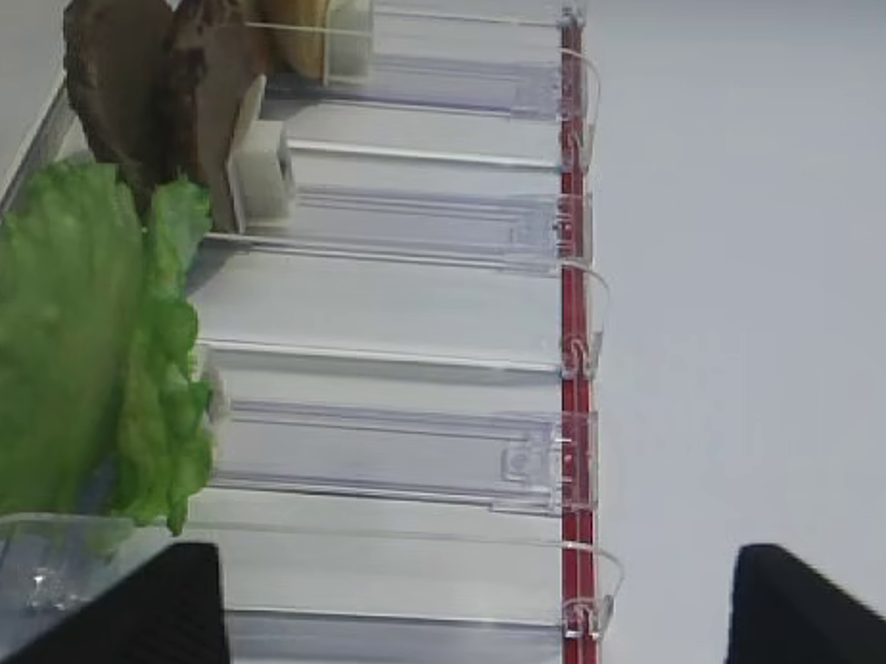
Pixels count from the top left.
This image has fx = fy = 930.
- Left or right: which way must the jaws travel to line up with the red strip @ (582, 544)?
= right
- how far do the fingers have to go forward to get to the red strip @ (582, 544)
Give it in mm. Roughly is fine. Leave out the unit.
= 167
